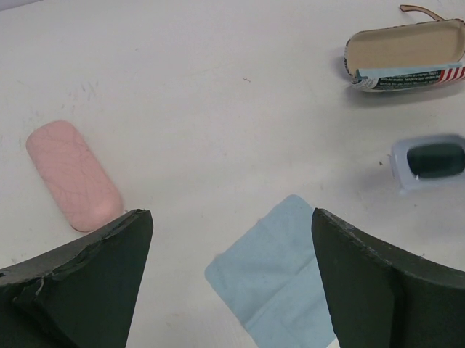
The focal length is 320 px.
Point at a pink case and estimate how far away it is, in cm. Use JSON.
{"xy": [78, 181], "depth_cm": 34.9}
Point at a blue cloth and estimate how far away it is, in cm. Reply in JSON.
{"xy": [264, 275], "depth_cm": 32.7}
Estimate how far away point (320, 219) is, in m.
0.134
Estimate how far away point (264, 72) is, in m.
0.443
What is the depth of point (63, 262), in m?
0.082
